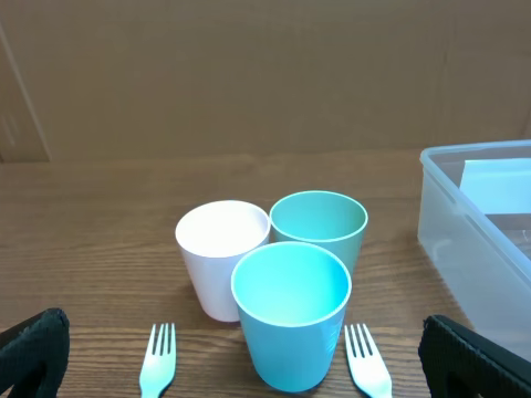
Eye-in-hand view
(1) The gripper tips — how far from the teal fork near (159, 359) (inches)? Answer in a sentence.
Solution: The gap from the gripper tips to the teal fork near (159, 359) is around 8.3in.
